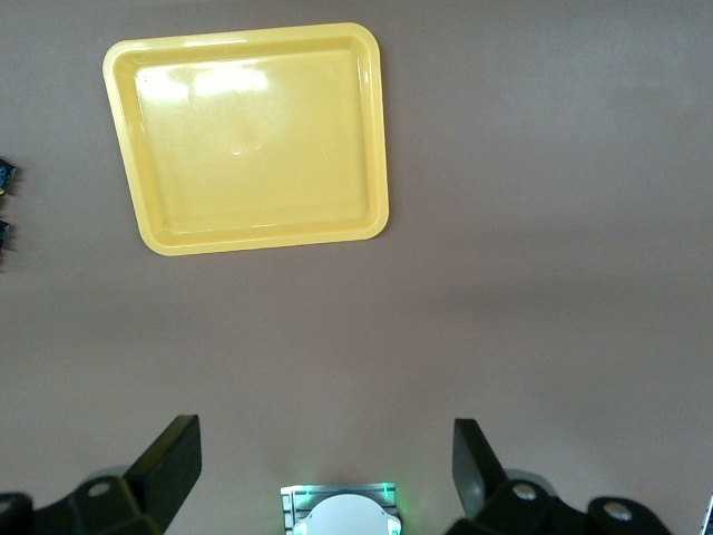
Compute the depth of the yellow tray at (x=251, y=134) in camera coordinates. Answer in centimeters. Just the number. 56.9
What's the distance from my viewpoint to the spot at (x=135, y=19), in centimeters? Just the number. 52.3
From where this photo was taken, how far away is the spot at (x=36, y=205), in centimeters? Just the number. 58.6
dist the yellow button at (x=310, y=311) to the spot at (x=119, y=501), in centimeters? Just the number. No yellow button visible.
